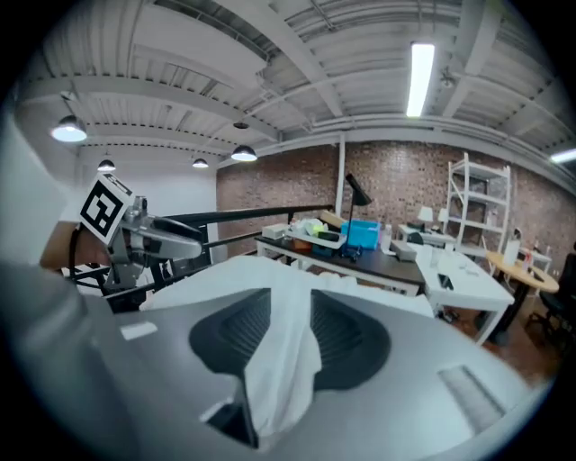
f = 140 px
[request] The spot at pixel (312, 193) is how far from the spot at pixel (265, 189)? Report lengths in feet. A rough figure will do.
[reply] 5
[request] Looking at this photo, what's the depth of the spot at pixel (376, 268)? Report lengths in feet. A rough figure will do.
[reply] 2
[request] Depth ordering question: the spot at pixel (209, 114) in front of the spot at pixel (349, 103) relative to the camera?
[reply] no
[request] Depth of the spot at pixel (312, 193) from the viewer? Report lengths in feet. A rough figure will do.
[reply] 10
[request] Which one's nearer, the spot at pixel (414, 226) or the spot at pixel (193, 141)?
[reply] spot at pixel (414, 226)
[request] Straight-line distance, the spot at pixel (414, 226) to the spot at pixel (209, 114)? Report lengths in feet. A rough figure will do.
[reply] 15
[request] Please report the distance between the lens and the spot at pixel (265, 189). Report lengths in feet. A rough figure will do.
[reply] 13
